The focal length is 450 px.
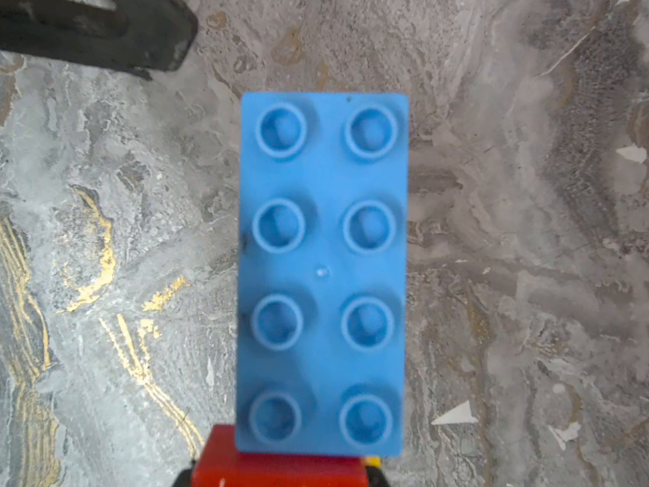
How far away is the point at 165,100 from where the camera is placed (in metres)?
0.192

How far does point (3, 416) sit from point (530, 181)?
25.5cm

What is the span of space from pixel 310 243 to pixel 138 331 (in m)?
0.143

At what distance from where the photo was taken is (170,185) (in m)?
0.193

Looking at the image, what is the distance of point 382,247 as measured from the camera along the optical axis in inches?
3.19

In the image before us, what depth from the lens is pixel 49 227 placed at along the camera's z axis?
18.9cm

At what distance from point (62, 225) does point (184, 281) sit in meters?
0.059

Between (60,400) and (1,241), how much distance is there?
0.236 ft

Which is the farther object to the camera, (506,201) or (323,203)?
(506,201)

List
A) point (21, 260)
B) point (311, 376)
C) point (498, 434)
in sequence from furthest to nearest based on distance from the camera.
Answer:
point (498, 434) > point (21, 260) > point (311, 376)

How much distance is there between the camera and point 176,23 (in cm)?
10.1

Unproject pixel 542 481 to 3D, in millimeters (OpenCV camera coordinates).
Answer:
(97, 100, 213)

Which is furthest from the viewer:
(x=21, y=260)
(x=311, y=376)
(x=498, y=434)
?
(x=498, y=434)

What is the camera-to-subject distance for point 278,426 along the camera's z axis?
82 mm

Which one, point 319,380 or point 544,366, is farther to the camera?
point 544,366

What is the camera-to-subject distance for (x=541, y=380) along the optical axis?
211 millimetres

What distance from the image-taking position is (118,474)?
0.197m

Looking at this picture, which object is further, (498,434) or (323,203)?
(498,434)

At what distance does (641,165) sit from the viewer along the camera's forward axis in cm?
21.1

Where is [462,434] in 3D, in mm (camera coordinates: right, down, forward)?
(61, 80, 209)

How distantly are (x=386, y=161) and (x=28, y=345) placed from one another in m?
0.189

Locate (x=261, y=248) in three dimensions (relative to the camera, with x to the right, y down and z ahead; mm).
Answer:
(-12, 1, 83)

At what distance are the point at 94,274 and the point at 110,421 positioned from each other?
0.062 m
